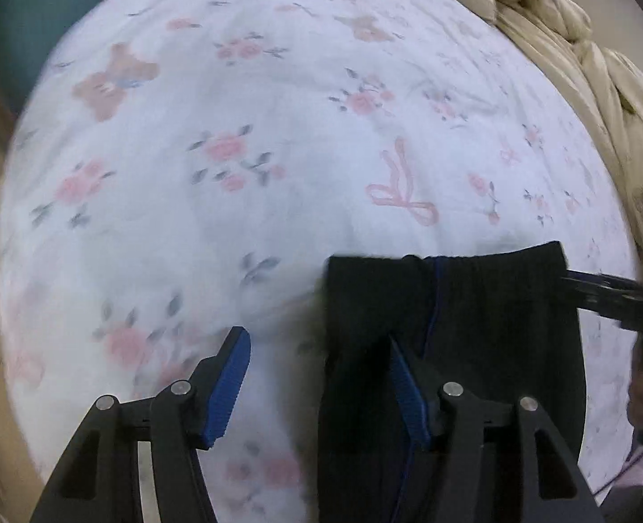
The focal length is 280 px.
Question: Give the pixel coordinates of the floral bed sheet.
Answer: column 225, row 201

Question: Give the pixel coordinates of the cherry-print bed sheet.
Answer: No cherry-print bed sheet in view

